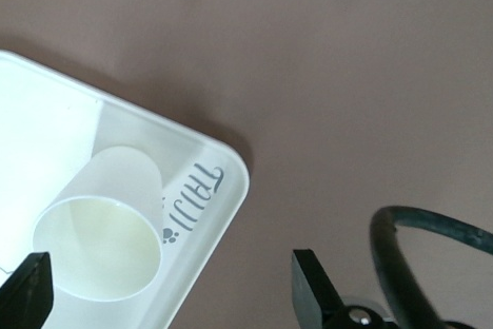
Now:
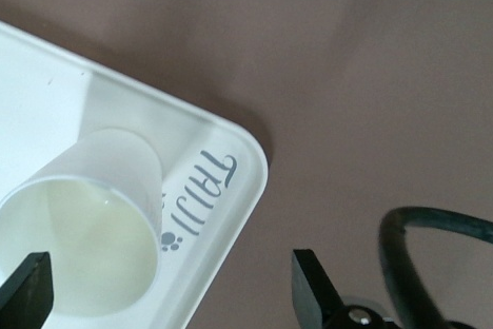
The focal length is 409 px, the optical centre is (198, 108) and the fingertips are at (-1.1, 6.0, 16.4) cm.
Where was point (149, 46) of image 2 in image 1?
[151, 79]
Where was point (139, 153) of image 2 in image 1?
[144, 168]
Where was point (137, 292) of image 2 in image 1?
[143, 280]
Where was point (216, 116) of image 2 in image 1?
[206, 137]
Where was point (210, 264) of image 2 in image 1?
[202, 253]
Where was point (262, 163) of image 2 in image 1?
[244, 174]
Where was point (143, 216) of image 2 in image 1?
[146, 221]
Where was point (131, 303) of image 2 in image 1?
[139, 288]
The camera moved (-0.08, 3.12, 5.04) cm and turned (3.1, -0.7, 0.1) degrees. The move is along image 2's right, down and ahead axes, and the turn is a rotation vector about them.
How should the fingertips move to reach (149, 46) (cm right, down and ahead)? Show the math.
Same point in image 1: (151, 79)
Lens distortion: small
Without the rotation = (151, 79) rotated by (-3.1, 0.7, -0.1) degrees = (156, 101)
Parallax in y = 101 - 46 = 55 px
Pixels from centre = 101 - 108 = -7 px
Depth = (focal length · move down - pixels from centre · move ahead) / parallax = (409 · 3.12 - (-7) · 5.04) / 55 = (1276.08 - (-35.28)) / 55 = 1311.36 / 55 = 23.8 cm
Right of the camera = (x - centre x) · depth / focal length = (149 - 198) · 23.8 / 409 = -2.9 cm
Down from the camera = (y - centre y) · depth / focal length = (46 - 108) · 23.8 / 409 = -3.6 cm
Offset = (right, down, depth) - fingertips = (-2.9, -3.6, 23.8) - (-1.1, 6.0, 16.4) = (-1.8, -9.6, 7.4) cm
Between the fingers? no
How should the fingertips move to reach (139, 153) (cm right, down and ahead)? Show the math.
Same point in image 1: (144, 168)
Lens distortion: small
Without the rotation = (144, 168) rotated by (-3.1, 0.7, -0.1) degrees = (149, 191)
Parallax in y = 191 - 153 = 38 px
Pixels from centre = 191 - 108 = 83 px
Depth = (focal length · move down - pixels from centre · move ahead) / parallax = (409 · 3.12 - 83 · 5.04) / 38 = (1276.08 - 418.32) / 38 = 857.76 / 38 = 22.6 cm
Right of the camera = (x - centre x) · depth / focal length = (139 - 198) · 22.6 / 409 = -3.3 cm
Down from the camera = (y - centre y) · depth / focal length = (153 - 108) · 22.6 / 409 = 2.5 cm
Offset = (right, down, depth) - fingertips = (-3.3, 2.5, 22.6) - (-1.1, 6.0, 16.4) = (-2.2, -3.5, 6.2) cm
Between the fingers? no
